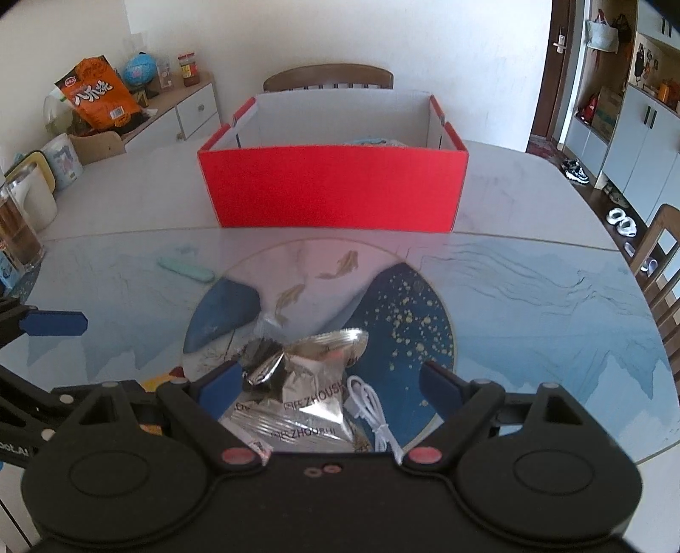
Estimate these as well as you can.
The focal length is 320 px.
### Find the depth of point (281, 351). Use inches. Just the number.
8.2

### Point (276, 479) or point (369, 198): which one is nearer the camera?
point (276, 479)

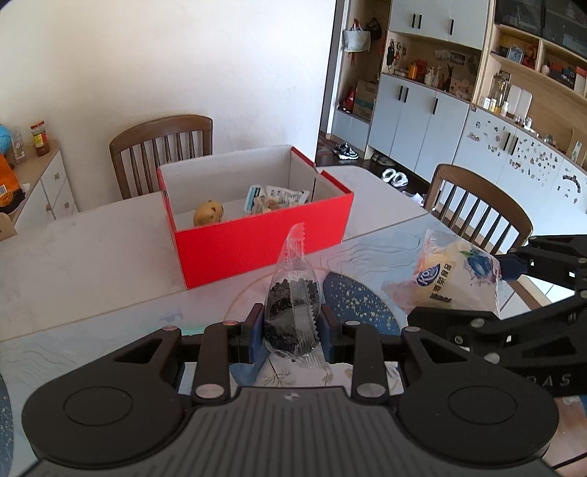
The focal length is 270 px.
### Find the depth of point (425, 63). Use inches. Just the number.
78.2

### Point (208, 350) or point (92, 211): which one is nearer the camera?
point (208, 350)

